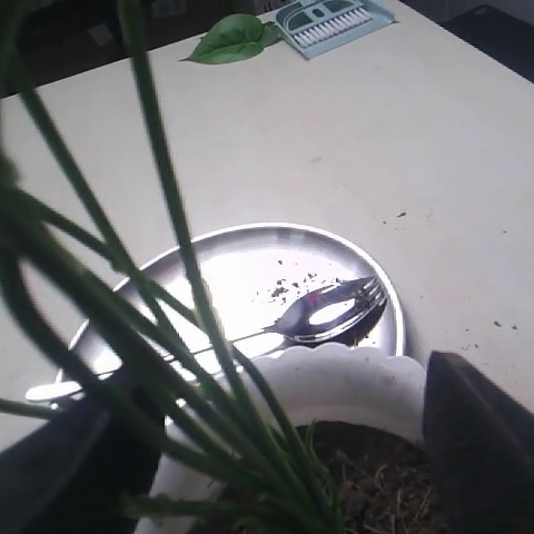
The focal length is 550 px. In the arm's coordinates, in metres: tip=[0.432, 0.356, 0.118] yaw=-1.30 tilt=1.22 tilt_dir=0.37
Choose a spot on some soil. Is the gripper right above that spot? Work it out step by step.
Soil: at (379, 468)
Spot straight below the gripper: below the image
Gap right in the image: about 0.009 m
Gap up in the image: about 0.024 m
Image right, in the arm's axes = (cos(yaw), sin(yaw)) = (cos(-1.30), sin(-1.30)) = (0.267, -0.964)
Image up, in the arm's axes = (-sin(yaw), cos(yaw)) = (0.964, 0.267)
Move = gap right * image right + gap up * image up = 0.009 * (0.267, -0.964) + 0.024 * (0.964, 0.267) = (0.026, -0.002) m
Target = tip + move = (0.432, 0.356) + (0.026, -0.002) = (0.458, 0.354) m
Length of the move = sqrt(0.026^2 + (-0.002)^2) = 0.026 m
Lined up (within 0.02 m)? 0.026 >= 0.02, so no
